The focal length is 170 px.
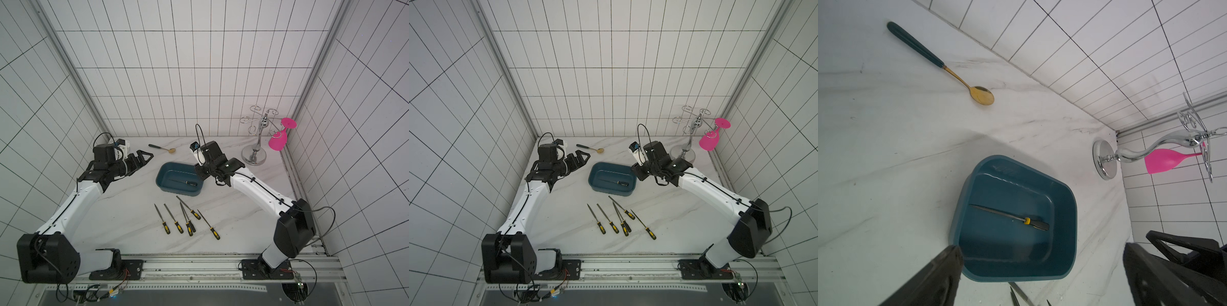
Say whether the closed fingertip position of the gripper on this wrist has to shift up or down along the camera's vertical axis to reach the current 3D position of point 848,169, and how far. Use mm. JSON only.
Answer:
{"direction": "up", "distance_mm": 32}

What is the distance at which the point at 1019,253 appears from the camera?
13.27 inches

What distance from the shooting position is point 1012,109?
16.70 inches

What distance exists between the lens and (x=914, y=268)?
0.786ft

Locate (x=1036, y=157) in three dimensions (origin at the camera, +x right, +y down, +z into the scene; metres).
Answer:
(0.039, 0.012, 0.434)

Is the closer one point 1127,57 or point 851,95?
point 851,95

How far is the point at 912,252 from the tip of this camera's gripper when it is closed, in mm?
226

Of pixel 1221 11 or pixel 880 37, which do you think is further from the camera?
pixel 1221 11

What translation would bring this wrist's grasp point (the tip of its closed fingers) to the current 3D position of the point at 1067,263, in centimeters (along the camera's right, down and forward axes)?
(8.2, 15.5, 23.9)

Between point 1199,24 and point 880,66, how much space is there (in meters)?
0.65

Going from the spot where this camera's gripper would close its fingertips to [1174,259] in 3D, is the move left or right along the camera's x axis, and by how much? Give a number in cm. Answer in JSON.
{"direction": "right", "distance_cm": 20.9}

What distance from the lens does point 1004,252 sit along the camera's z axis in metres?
0.32

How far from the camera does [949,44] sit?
35.7 cm

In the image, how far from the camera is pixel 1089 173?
0.58 meters

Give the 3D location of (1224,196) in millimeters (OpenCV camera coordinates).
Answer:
(699, 141, 532)

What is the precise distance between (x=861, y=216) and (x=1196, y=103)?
98.3 centimetres

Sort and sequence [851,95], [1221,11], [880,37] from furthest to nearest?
[1221,11] > [880,37] > [851,95]

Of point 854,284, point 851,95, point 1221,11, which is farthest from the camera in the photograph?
point 1221,11

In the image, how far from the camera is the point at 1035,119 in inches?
18.36

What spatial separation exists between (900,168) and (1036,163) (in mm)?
270

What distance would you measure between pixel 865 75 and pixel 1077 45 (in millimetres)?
423

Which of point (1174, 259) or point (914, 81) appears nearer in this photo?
point (1174, 259)

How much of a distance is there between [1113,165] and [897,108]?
0.68 metres

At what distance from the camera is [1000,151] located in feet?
1.21

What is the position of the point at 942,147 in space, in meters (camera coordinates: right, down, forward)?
(-0.131, -0.009, 0.299)

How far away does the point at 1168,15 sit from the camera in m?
0.35

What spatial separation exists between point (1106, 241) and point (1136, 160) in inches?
10.70
